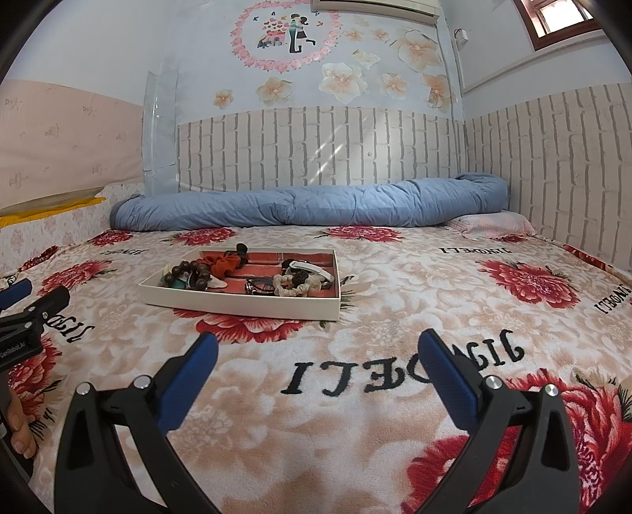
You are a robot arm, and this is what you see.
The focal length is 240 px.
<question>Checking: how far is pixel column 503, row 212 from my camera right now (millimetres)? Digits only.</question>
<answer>829</answer>
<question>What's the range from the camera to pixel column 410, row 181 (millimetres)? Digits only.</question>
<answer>1045</answer>
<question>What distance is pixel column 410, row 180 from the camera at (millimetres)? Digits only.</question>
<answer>1050</answer>
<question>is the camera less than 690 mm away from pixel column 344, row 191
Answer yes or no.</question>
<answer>No.</answer>
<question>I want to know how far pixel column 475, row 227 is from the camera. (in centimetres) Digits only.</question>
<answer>80.3</answer>
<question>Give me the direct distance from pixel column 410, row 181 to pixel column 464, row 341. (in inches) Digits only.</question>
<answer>37.9</answer>
